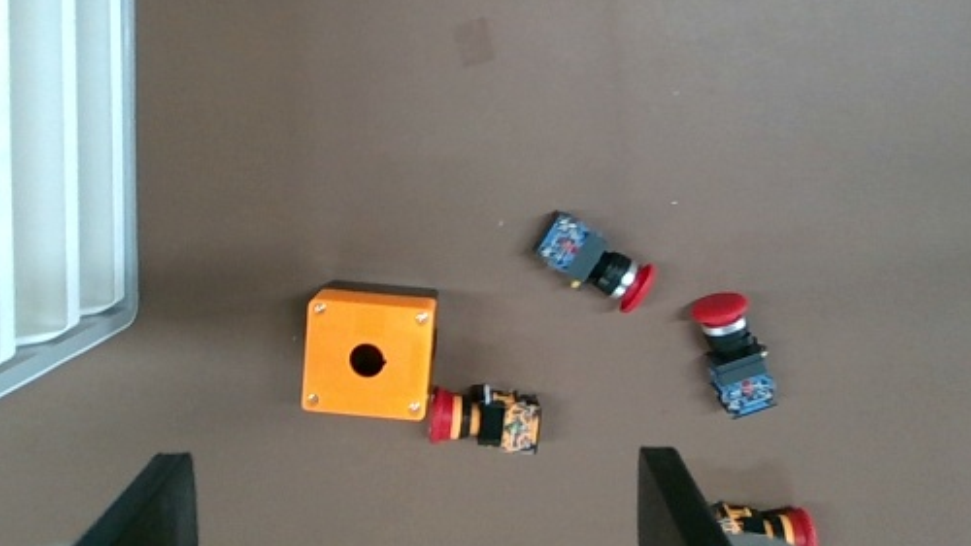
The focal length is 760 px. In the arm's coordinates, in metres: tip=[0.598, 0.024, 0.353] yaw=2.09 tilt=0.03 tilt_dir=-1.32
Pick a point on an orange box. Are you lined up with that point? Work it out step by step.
Orange box: pixel (369, 339)
Spot straight below the gripper: (466, 230)
Error right in the picture ≈ -0.060 m
Error up in the picture ≈ -0.058 m
Picture right, in the arm's axes = (cos(yaw), sin(yaw)) = (cos(2.09), sin(2.09)) = (-0.496, 0.868)
Picture up, in the arm's axes = (-sin(yaw), cos(yaw)) = (-0.868, -0.496)
Move = error right · picture right + error up · picture up = -0.060 · (-0.496, 0.868) + (-0.058) · (-0.868, -0.496) = (0.080, -0.023) m
Target = tip + move = (0.598, 0.024) + (0.080, -0.023) = (0.678, 0.001) m
Length of the move = √(0.080² + (-0.023)²) = 0.083 m
Lined up (within 0.02 m)? 0.083 ≥ 0.02, so no
